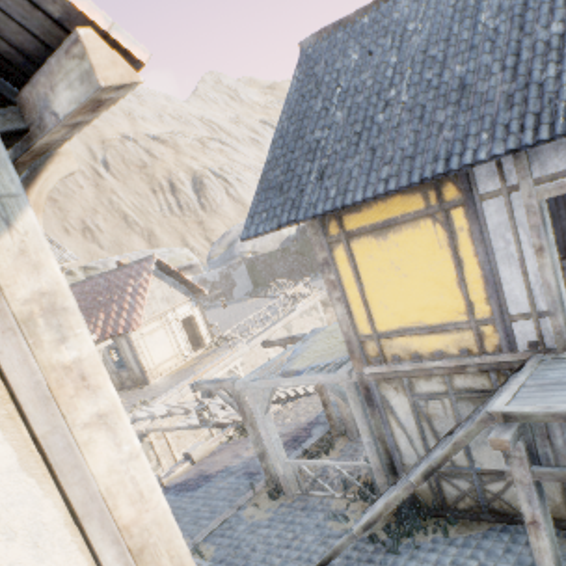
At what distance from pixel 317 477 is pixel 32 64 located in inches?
429

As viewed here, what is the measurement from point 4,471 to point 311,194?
7.37 meters

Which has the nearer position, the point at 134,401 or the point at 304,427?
the point at 304,427

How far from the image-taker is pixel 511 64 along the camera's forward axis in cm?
818

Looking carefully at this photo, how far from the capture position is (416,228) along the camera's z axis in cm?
912

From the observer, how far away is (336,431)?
1550cm

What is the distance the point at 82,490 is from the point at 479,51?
26.5 ft

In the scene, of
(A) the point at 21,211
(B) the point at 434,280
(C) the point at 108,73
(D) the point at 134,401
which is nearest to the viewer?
(C) the point at 108,73

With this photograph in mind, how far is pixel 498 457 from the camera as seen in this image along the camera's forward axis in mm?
9313

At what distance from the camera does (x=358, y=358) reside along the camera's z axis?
10528 mm

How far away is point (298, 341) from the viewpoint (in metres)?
14.5

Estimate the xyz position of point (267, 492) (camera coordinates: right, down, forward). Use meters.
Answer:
(-0.36, 4.92, 13.27)

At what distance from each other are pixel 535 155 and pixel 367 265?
3.02 meters

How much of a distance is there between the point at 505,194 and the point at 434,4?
12.6 feet

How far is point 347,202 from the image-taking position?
8.97 meters

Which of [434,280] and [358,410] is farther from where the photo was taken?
[358,410]

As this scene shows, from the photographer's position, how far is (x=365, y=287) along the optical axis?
998 centimetres

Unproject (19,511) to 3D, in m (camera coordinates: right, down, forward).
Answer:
(-1.35, 1.18, 2.93)

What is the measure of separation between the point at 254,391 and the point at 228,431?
6530 millimetres

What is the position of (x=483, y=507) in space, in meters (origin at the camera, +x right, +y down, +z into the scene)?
(3.47, 3.90, 9.73)

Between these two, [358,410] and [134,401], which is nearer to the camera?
[358,410]

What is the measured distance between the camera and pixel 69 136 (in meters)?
3.54

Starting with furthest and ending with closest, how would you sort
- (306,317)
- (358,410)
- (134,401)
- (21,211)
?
(306,317)
(134,401)
(358,410)
(21,211)
